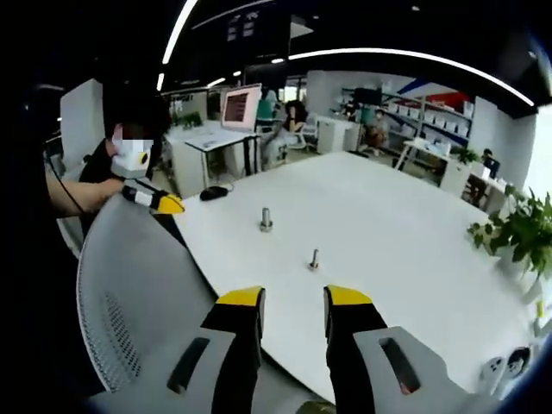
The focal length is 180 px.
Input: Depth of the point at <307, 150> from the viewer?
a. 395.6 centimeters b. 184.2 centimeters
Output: a. 395.6 centimeters
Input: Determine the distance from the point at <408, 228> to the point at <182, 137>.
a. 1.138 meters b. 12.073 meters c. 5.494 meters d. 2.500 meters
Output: d. 2.500 meters
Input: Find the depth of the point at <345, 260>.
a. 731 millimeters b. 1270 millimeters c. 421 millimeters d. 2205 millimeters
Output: c. 421 millimeters
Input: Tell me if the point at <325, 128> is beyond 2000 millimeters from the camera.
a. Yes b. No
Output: a. Yes
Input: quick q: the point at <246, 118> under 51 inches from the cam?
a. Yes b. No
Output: a. Yes
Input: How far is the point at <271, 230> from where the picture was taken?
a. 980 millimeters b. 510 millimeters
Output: b. 510 millimeters
